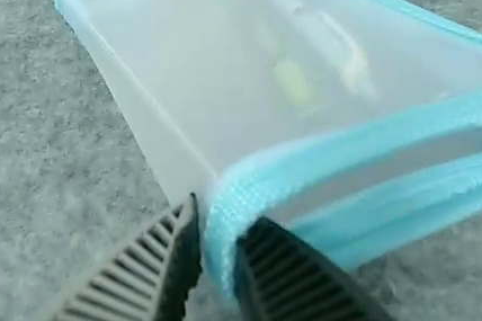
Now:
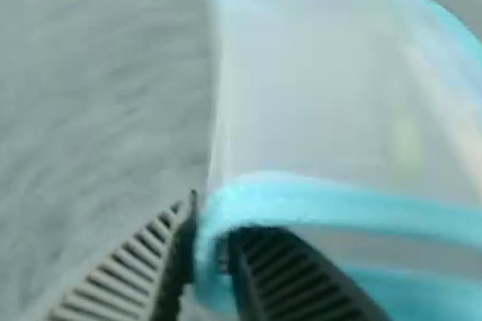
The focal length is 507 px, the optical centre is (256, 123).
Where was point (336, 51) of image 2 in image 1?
[213, 26]
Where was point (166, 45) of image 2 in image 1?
[41, 48]
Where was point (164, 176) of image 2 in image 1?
[51, 184]
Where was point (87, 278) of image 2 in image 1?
on the gripper
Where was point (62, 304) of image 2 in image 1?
on the gripper
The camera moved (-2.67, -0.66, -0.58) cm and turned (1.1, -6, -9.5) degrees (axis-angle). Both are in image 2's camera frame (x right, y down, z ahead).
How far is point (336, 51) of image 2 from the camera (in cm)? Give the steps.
In image 1: (213, 26)
Lens distortion: small
With the camera's turn undone = (213, 26) rotated by (-1.1, 6, 9.5) degrees = (282, 35)
Shift in x = 282 - 336 = -54 px
Pixels from centre = 282 - 256 = 26 px
Depth = (focal length * move right - pixels from centre * move ahead) / shift = (507 * (-2.67) - 26 * (-0.58)) / (-54) = (-1353.69 - (-15.08)) / (-54) = -1338.61 / (-54) = 24.8 cm
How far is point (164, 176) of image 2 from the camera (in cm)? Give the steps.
In image 1: (51, 184)
Lens distortion: small
With the camera's turn undone = (51, 184) rotated by (-1.1, 6, 9.5) degrees = (102, 162)
Shift in x = 102 - 164 = -62 px
Pixels from centre = 102 - 256 = -154 px
Depth = (focal length * move right - pixels from centre * move ahead) / shift = (507 * (-2.67) - (-154) * (-0.58)) / (-62) = (-1353.69 - 89.32) / (-62) = -1443.01 / (-62) = 23.3 cm
